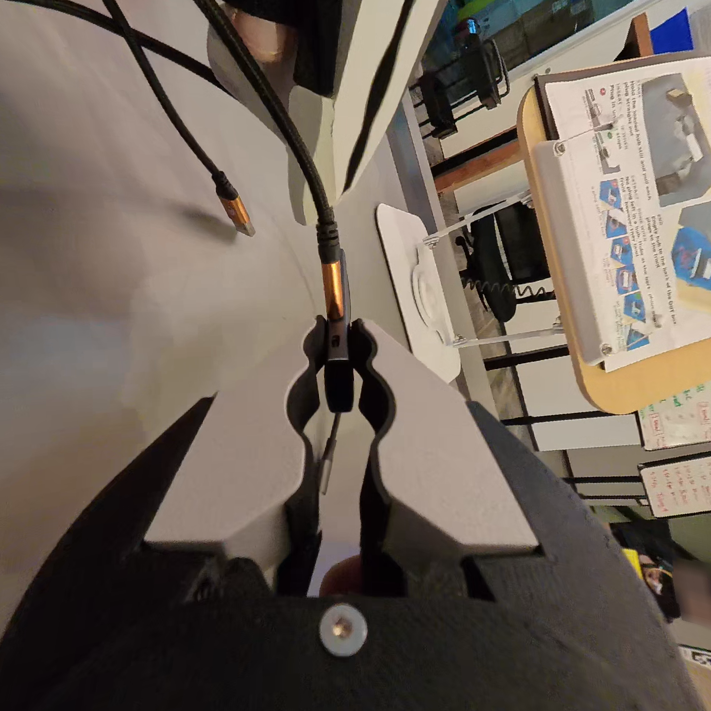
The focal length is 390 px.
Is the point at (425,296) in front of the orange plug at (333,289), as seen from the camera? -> no
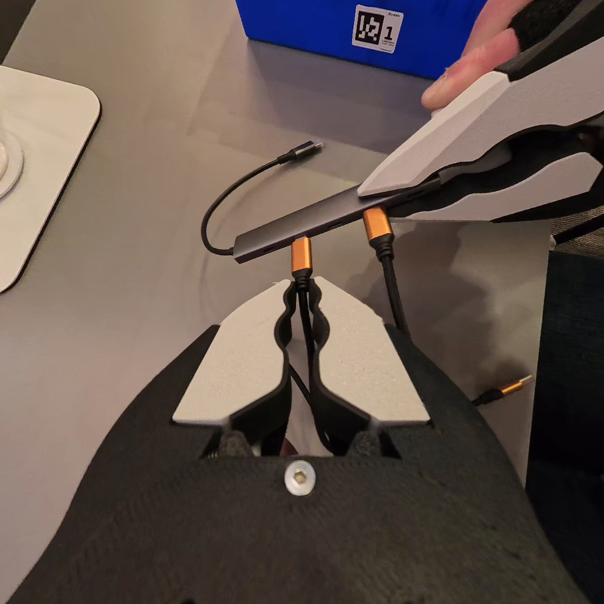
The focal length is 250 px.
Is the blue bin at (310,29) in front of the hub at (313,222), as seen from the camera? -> no
